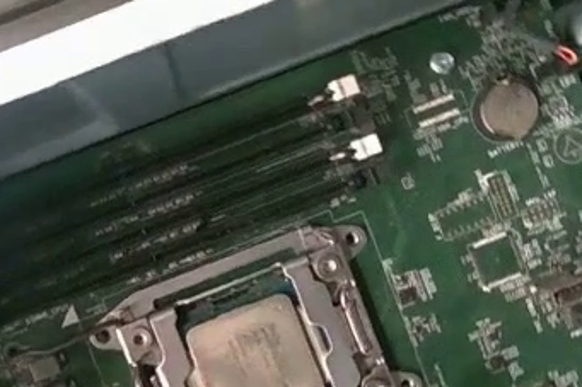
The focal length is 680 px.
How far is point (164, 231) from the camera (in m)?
0.24
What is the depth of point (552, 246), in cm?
23.9
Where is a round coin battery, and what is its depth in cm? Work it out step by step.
Position in the image: (504, 106)
Edge pixels: (477, 108), (540, 108)
Size in pixels = 540 - 477 = 63 px
Actual size ~ 2.2 cm
Distance = focal length * actual size / size in pixels = 680 * 2.2 / 63 = 23.7 cm
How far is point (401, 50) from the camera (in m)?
0.24
